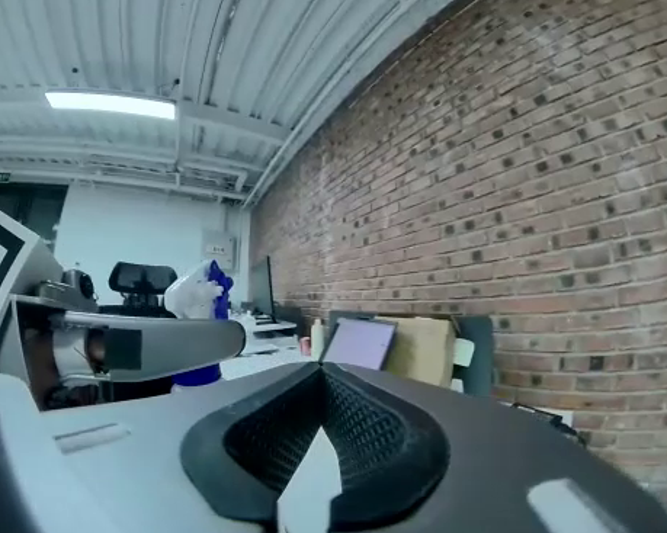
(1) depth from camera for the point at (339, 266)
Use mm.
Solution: 1291 millimeters.
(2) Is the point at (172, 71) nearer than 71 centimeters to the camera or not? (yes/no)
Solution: No.
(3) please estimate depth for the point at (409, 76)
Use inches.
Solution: 34.0 inches.
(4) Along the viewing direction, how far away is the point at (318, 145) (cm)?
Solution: 155.7 centimeters.
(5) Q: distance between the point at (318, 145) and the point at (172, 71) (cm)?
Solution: 135.0 centimeters.
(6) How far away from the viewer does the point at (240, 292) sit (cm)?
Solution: 302.2 centimeters.
